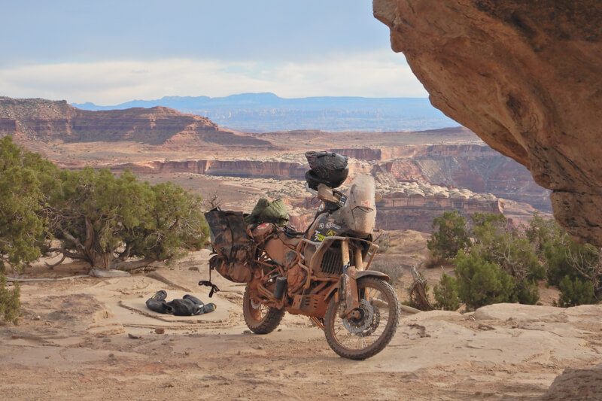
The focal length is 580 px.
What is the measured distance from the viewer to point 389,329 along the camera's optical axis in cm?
548

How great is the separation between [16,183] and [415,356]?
6.25 metres

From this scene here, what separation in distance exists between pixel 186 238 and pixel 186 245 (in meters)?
0.40

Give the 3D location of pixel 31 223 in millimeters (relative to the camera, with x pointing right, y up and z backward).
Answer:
(-4082, -343, -8766)

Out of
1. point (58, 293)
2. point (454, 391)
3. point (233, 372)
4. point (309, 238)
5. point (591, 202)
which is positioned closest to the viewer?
point (591, 202)

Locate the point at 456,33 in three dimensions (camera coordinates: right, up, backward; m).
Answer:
(0.91, 0.98, -3.38)

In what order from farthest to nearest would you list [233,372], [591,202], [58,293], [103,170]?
1. [103,170]
2. [58,293]
3. [233,372]
4. [591,202]

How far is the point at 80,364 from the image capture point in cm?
555

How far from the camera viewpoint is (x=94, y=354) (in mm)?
6004

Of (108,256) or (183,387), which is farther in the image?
(108,256)

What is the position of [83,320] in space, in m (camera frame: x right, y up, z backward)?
(-2.98, -1.65, -7.91)

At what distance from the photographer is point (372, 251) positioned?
21.5 feet

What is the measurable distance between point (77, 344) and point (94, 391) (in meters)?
2.29

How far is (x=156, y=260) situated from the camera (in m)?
14.7

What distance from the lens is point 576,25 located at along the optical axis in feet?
9.99

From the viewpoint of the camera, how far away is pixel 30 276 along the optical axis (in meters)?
13.8

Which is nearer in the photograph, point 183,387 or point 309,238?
point 183,387

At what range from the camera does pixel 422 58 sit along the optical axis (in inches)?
150

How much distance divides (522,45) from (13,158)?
344 inches

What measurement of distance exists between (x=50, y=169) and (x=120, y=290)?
4.79m

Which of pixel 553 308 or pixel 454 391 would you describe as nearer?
pixel 454 391

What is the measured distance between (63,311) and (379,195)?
497 cm

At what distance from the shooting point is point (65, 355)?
5.92 meters
